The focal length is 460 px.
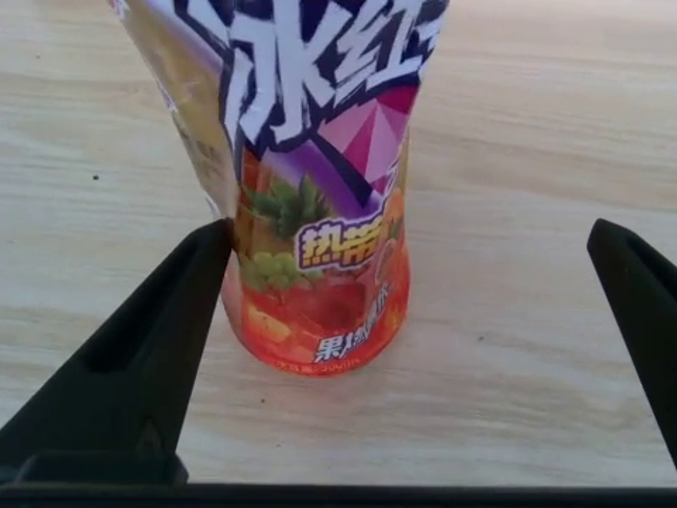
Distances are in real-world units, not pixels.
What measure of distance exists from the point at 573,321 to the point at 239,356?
0.132 m

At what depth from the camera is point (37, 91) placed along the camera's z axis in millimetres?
284

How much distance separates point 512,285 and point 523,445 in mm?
65

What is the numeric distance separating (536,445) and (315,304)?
93mm

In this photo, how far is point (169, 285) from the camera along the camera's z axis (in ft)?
0.323

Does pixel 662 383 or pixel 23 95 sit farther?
pixel 23 95

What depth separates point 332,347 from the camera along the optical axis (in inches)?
5.68

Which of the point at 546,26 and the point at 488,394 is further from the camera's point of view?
the point at 546,26

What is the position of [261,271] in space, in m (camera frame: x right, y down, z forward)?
(-0.019, 0.004, 0.118)

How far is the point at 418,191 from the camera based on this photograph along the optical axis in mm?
222

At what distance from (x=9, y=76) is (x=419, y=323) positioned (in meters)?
0.289

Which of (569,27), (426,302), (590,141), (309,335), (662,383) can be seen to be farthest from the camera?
(569,27)

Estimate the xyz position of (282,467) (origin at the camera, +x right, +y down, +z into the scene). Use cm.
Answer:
(-1.8, 7.0, 15.2)

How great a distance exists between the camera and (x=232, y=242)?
0.410 feet

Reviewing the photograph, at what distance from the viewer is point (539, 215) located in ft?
0.696

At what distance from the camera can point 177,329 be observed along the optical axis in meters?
0.091

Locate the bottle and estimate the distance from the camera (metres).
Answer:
(318, 212), 0.098 metres

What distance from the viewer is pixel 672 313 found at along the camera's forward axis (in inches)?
3.25
